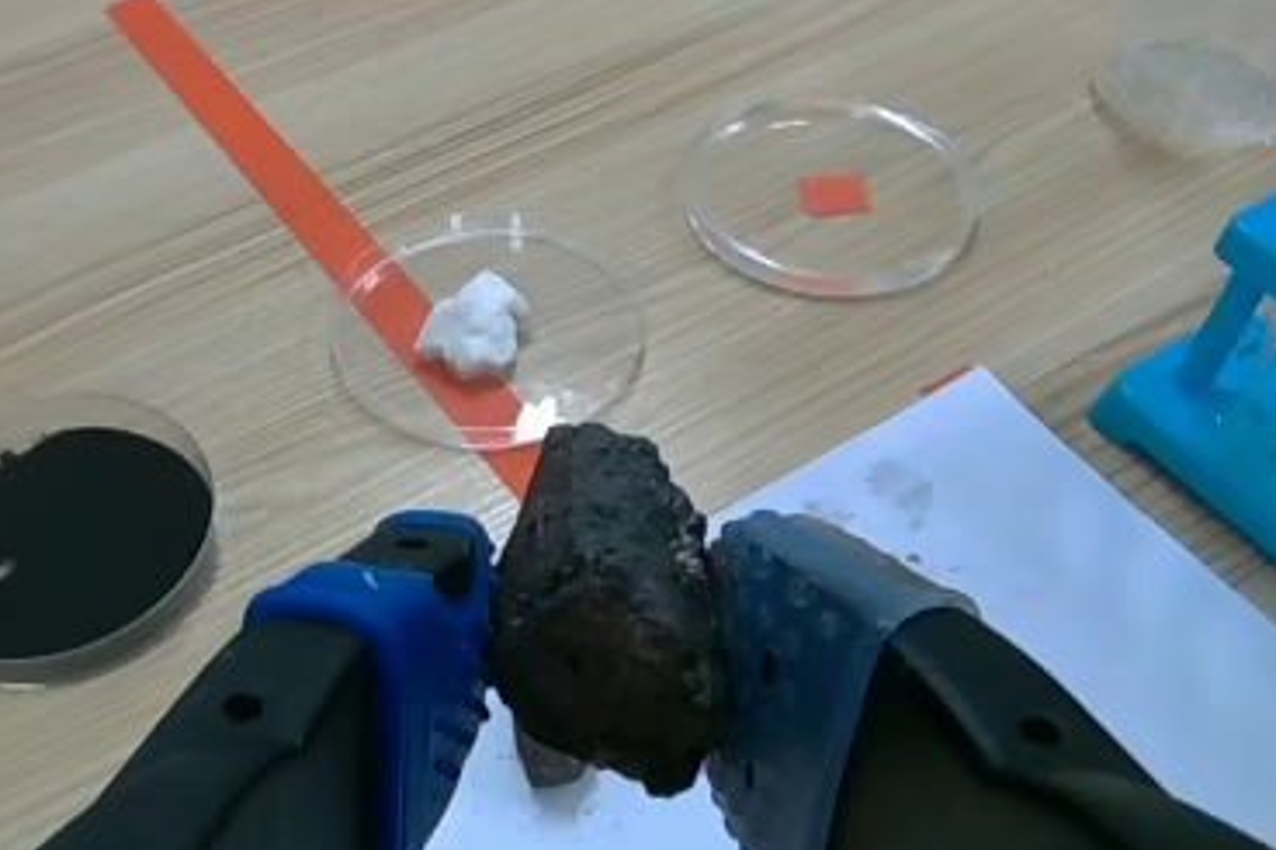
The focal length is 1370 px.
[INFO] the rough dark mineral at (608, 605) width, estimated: 2.3 centimetres
